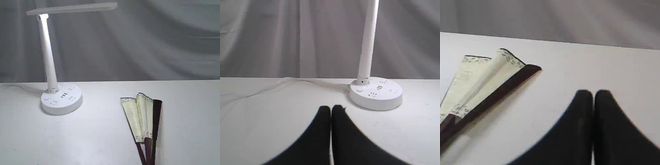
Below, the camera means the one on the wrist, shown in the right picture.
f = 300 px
Q: How far does the hand need to go straight ahead to be even with the fan at (x=477, y=86), in cm? Digits only.
A: 32.6
Q: Give me the side offset to the fan at (x=477, y=86), measured from the fingertips. Measure in cm.
A: 18.1 left
